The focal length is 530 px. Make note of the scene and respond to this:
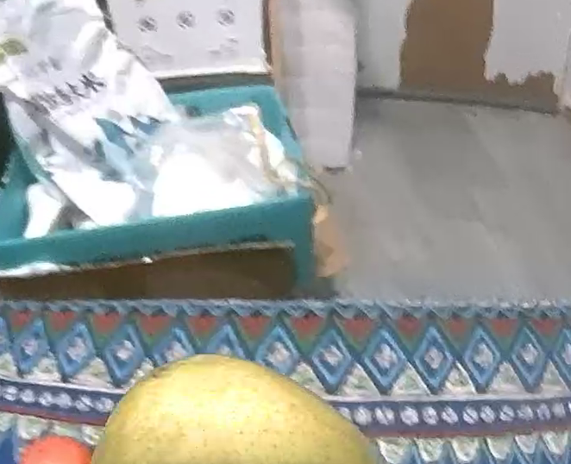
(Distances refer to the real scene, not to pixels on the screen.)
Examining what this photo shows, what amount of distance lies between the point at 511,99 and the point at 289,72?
36.73 inches

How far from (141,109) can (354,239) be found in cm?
55.7

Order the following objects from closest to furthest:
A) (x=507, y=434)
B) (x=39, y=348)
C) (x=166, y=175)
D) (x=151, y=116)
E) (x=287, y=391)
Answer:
(x=287, y=391)
(x=507, y=434)
(x=39, y=348)
(x=166, y=175)
(x=151, y=116)

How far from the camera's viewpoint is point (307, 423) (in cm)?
9.3

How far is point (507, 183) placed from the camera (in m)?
1.27

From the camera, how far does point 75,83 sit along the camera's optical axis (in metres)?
0.59

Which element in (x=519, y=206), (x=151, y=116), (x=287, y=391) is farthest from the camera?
(x=519, y=206)

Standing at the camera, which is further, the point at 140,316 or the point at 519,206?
the point at 519,206

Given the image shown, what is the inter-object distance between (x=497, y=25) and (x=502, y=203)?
68.2 cm

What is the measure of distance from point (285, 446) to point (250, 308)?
0.957 ft

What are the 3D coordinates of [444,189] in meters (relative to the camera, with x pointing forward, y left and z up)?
(1.232, -0.376, 0.112)

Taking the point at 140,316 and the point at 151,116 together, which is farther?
the point at 151,116

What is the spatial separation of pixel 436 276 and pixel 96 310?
2.458 ft

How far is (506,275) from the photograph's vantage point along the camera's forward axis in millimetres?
997

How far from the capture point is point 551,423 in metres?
0.32

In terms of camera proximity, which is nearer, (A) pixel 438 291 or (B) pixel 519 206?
(A) pixel 438 291

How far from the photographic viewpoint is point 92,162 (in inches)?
22.54

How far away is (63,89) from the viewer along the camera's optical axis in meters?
0.57

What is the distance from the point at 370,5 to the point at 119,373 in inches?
56.13

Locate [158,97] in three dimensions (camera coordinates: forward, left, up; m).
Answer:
(0.666, 0.159, 0.179)

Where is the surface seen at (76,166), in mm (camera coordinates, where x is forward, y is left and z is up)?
(574, 234, 82)

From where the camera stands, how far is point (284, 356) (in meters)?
0.35

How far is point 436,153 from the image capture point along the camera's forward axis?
1.36 metres
